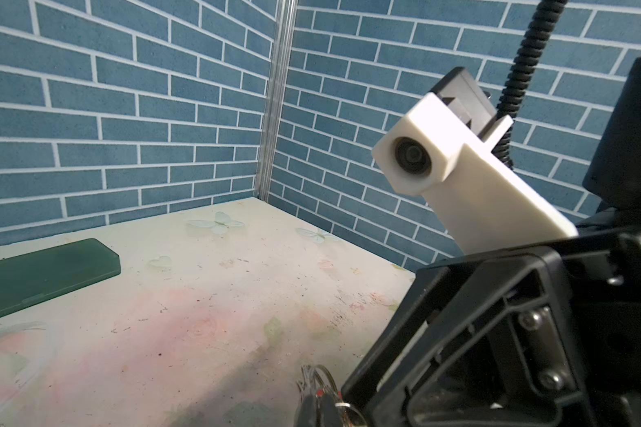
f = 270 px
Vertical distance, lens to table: 0.266 metres.
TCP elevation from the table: 0.181 metres.
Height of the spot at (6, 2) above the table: 0.284 metres.
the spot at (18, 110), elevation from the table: 0.170 metres.
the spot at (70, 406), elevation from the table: 0.000 metres.
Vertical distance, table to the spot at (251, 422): 0.000 metres.
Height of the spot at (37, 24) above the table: 0.271 metres.
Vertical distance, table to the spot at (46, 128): 0.149 metres.
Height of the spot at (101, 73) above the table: 0.231 metres.
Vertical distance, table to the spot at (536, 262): 0.238 metres.
